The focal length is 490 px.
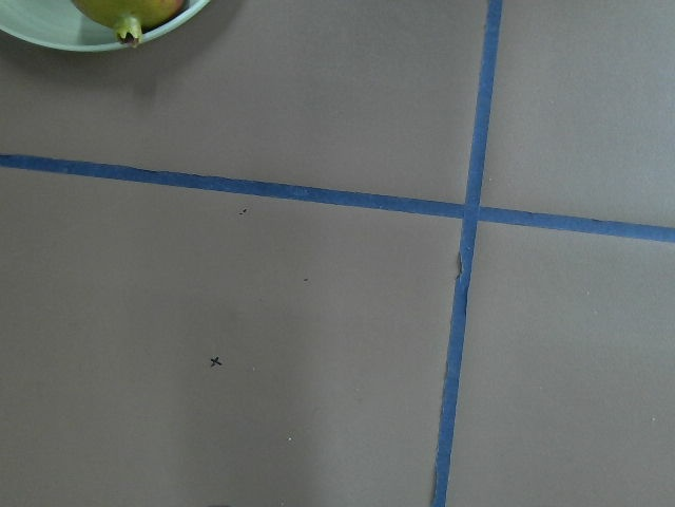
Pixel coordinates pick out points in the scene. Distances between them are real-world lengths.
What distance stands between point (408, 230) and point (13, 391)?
302mm

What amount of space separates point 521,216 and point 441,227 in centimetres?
5.7

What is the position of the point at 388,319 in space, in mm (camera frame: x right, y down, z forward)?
(35, 48, 343)

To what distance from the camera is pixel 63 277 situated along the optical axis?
34.4cm

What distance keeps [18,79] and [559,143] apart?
1.269 ft

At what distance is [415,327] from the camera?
343 millimetres

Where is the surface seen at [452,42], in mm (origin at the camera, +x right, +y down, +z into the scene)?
(81, -148, 345)

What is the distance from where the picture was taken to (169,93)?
34.6 centimetres

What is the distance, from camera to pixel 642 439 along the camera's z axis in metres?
0.34

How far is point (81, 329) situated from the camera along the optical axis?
1.128ft

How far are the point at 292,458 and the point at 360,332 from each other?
101 mm

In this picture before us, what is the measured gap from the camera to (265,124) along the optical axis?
345 millimetres

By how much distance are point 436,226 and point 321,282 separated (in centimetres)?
9.0

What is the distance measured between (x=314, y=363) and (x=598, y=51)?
29.9 centimetres

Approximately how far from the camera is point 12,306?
0.34 meters

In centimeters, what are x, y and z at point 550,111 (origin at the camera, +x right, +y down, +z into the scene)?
(14.9, -9.9, 34.4)

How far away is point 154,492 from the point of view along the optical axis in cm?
34.2

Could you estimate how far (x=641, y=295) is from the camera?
0.34 metres
